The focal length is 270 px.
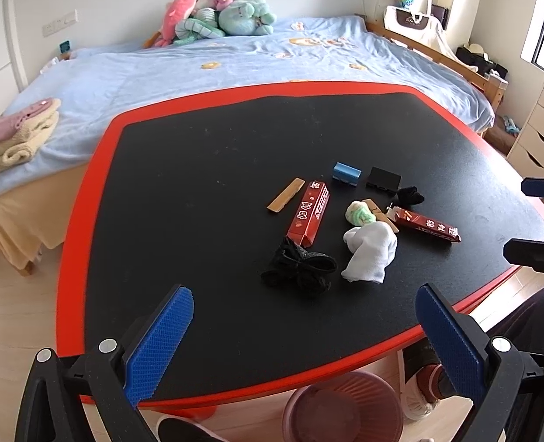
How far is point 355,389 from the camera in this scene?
47.3 centimetres

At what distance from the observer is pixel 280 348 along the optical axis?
19.7 centimetres

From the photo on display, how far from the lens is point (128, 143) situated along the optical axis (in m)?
0.384

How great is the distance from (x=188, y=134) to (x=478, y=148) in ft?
1.720

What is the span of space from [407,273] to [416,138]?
0.899 feet

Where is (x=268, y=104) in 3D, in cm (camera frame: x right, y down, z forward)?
(-1.1, -21.0, 45.4)

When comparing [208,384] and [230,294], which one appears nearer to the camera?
[208,384]

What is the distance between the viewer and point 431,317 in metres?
0.087

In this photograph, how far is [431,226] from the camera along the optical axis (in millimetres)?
254

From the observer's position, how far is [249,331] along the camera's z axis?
0.207 meters

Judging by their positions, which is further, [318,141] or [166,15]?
[166,15]

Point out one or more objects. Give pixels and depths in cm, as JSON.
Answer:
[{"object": "black table", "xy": [214, 202], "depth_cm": 29.9}, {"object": "blue clip", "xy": [347, 172], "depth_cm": 30.3}, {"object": "black clip", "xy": [383, 179], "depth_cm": 30.8}, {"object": "white sock", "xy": [369, 252], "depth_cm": 20.6}, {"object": "crumpled green-white wrapper", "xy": [360, 214], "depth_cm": 26.5}, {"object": "blue cover", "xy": [214, 67], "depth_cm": 78.5}]

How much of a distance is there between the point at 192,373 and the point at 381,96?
0.584m

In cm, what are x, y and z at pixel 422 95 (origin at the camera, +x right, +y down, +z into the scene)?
(36.2, -30.9, 53.2)

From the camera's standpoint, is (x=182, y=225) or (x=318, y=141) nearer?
(x=182, y=225)

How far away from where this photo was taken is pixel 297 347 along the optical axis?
0.649ft

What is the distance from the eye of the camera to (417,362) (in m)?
0.507

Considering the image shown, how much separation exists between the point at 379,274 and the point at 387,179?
0.475 ft
